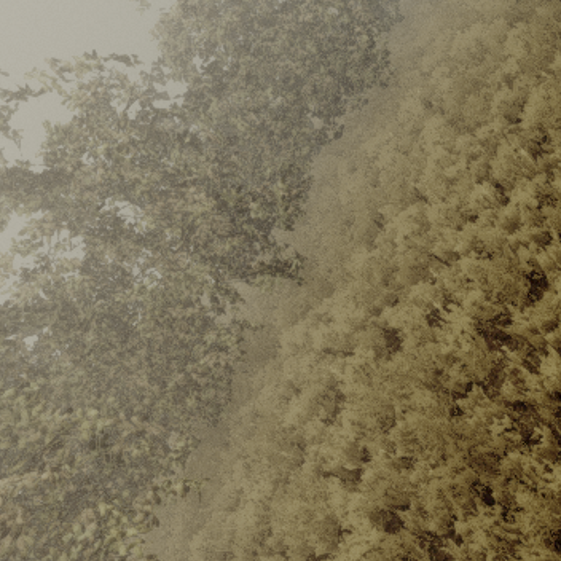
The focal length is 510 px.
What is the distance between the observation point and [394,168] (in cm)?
956

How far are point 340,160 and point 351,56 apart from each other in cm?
271

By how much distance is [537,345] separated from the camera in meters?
5.05

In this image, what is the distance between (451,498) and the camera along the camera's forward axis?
482 centimetres

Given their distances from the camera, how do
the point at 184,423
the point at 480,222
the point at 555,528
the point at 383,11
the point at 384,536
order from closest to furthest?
the point at 555,528, the point at 384,536, the point at 480,222, the point at 184,423, the point at 383,11

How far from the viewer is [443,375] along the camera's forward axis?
617 cm

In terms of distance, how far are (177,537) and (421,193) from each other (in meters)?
7.52

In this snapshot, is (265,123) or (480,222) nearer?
(480,222)

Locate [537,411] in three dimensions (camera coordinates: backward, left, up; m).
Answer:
(-4.67, -2.44, -1.23)

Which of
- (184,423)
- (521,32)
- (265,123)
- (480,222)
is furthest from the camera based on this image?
(265,123)

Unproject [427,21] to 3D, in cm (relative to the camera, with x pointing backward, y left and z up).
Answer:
(-1399, -441, 783)

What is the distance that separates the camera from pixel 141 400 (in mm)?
10828

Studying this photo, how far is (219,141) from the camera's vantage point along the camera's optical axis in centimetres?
1073

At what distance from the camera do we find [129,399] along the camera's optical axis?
11166 mm

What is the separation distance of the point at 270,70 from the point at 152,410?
802 cm

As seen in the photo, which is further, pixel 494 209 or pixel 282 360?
pixel 282 360

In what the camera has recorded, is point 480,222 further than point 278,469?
No

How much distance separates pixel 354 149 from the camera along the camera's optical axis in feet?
41.3

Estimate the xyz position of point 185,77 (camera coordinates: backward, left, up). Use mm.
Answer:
(-13564, 2446, 5445)

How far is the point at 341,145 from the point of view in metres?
13.8

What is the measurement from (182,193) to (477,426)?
711 cm

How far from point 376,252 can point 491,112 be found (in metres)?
3.07

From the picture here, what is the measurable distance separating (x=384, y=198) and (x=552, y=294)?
5.41 m
